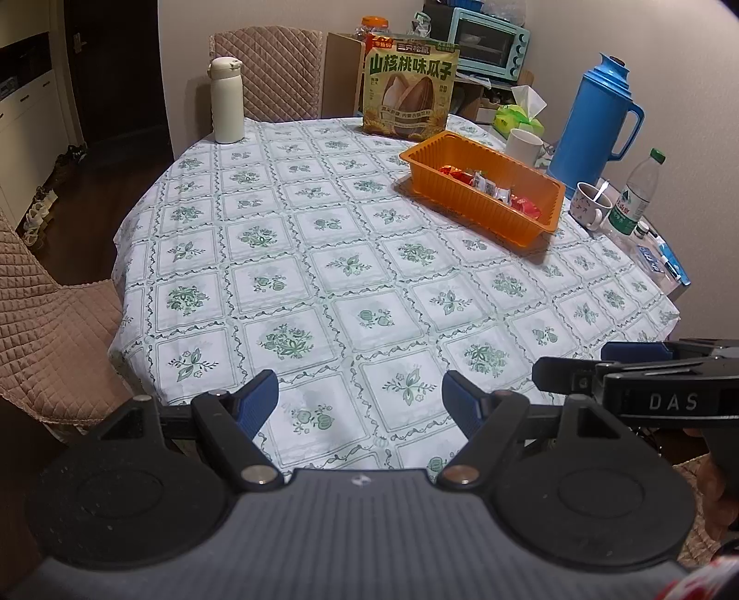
Estimate how far the blue thermos jug located at (596, 116) lies from the white flask located at (227, 106) in the physical scene. -> roughly 774 millimetres
How far is the floral tablecloth located at (324, 277) from me, looking through this camera? -> roughly 418 millimetres
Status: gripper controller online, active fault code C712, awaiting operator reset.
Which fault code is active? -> C712
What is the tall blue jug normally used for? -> It is used to keep water or other drinks hot.
Kindly provide the distance between the floral tablecloth located at (324, 277) and the surface at (136, 404). -> roughly 344 millimetres
how far is the surface at (533, 281) from the surface at (380, 477) in real life -> roughly 473 millimetres
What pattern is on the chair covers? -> A quilted diamond pattern
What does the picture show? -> A gripper faces a cloth-covered dining table holding an orange basket, a snack bag, mugs and bottles, with quilted chairs around it.
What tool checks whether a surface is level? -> A spirit level
